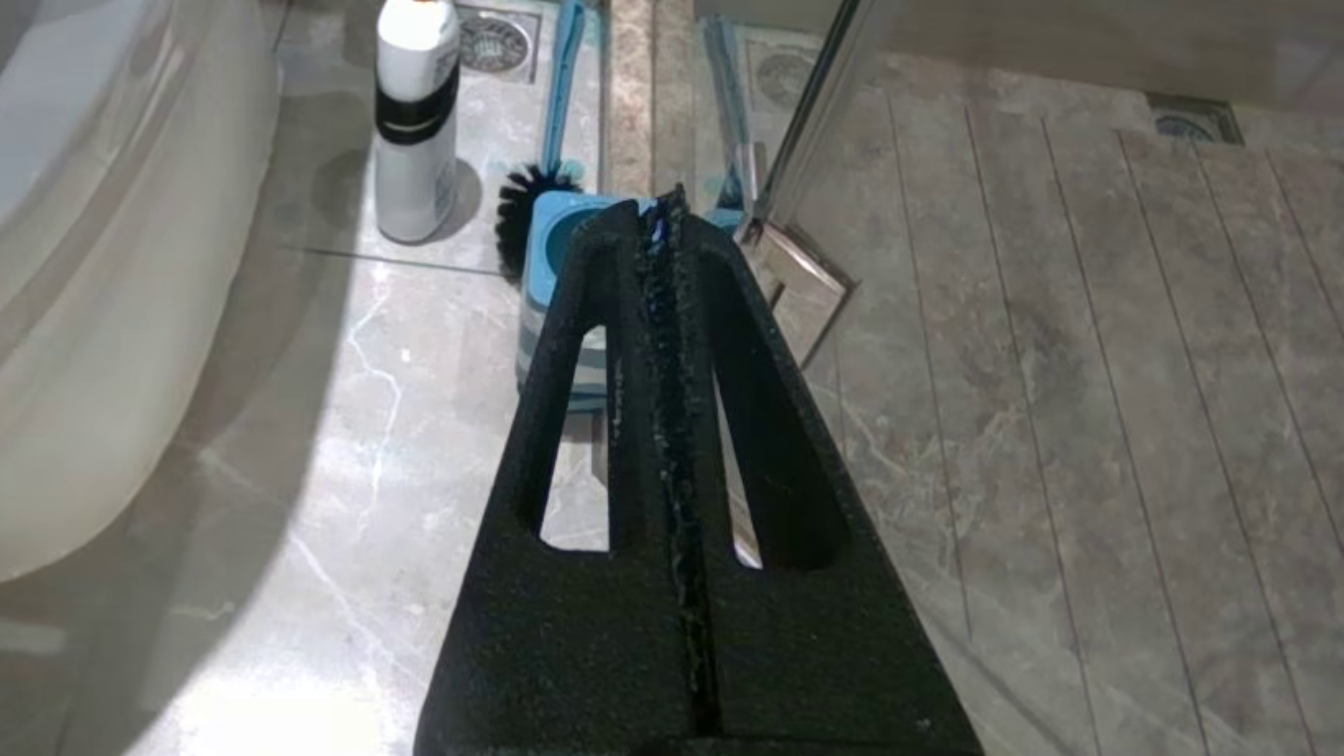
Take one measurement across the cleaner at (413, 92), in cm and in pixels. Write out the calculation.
Actual size ≈ 6.3 cm
Edge pixels: (375, 91), (457, 95)
Apparent size = √((457 - 375)² + (95 - 91)²) = 82 px
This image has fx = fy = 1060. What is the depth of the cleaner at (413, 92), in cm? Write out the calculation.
Depth = focal length × actual size / apparent size = 1060 × 6.3 / 82 = 81.4 cm
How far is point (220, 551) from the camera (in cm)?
74.7
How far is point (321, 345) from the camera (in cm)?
85.1
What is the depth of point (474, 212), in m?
0.941
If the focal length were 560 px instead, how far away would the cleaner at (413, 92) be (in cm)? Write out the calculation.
Depth = focal length × actual size / apparent size = 560 × 6.3 / 82 = 43.0 cm
